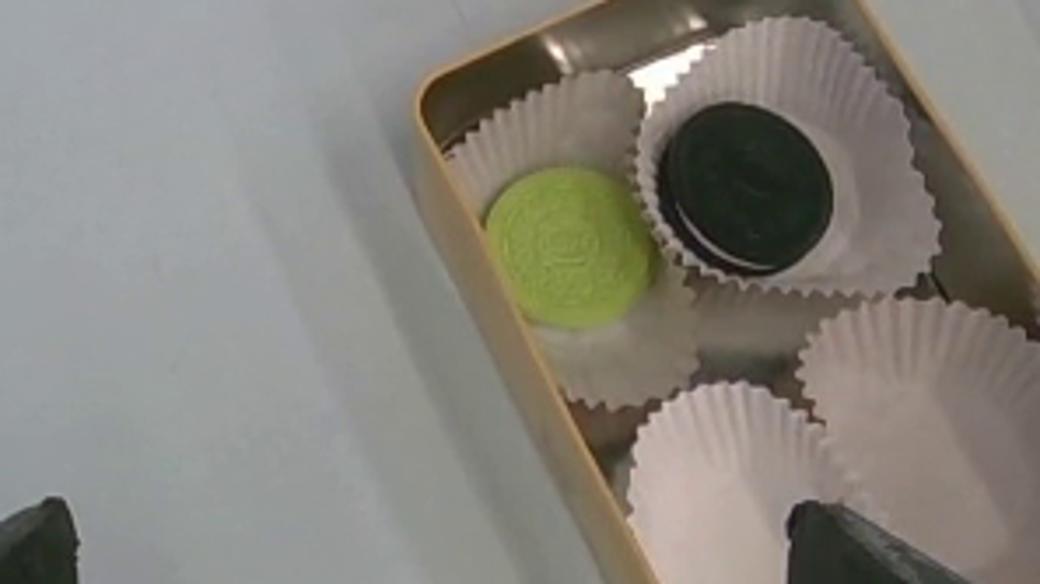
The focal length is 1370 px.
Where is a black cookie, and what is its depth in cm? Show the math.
Pixel: (747, 194)
Opposite edges: (681, 126), (808, 252)
Size in pixels = sqrt((808 - 681)**2 + (252 - 126)**2) = 179 px
Physical size ~ 4.6 cm
Distance = focal length * physical size / size in pixels = 1370 * 4.6 / 179 = 35.2 cm
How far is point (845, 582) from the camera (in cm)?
12.9
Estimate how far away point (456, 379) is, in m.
0.361
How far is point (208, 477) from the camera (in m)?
0.354
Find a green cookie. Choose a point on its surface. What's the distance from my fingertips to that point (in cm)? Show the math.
Where the fingertips would meet: at (425, 544), depth ~ 14.9 cm
Green cookie: at (576, 250), depth ~ 35.7 cm
Ahead = object depth - fingertip depth = 35.7 - 14.9 = 20.8 cm
Right of the fingertips ~ 3.7 cm
Down from the fingertips ~ -5.2 cm
Distance = sqrt(ahead**2 + right**2 + down**2) = sqrt(20.8**2 + 3.7**2 + (-5.2)**2) = 21.8 cm
